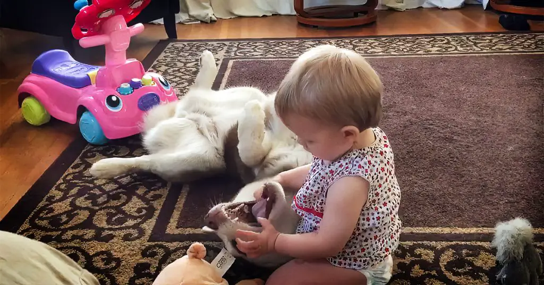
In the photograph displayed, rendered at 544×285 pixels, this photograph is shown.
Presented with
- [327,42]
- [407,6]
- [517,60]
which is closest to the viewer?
[517,60]

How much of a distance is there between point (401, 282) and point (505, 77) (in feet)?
5.07

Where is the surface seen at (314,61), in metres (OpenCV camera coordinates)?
(0.08, -0.14, 0.79)

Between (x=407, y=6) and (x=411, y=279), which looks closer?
(x=411, y=279)

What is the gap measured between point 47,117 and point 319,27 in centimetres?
211

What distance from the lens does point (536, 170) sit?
1.42 meters

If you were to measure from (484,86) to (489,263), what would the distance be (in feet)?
4.09

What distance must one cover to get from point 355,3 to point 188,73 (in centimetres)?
198

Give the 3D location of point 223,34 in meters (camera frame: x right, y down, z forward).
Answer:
(-0.36, -0.79, 3.23)

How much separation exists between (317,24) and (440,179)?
215 centimetres

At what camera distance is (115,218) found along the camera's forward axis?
4.20 feet

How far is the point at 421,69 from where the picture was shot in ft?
7.61

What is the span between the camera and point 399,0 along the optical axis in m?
3.75

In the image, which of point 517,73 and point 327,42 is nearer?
point 517,73

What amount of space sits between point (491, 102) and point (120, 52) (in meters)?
1.56

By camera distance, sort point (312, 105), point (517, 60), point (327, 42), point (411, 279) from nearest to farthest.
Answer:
point (312, 105)
point (411, 279)
point (517, 60)
point (327, 42)

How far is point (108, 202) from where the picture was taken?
1.35m

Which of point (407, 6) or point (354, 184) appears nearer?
point (354, 184)

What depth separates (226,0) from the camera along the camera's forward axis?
371 cm

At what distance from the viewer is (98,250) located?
1.15 m

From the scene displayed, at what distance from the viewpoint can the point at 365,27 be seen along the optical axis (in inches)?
129

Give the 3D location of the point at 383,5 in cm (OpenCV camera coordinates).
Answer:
(96, -117, 378)

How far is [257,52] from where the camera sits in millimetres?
2699
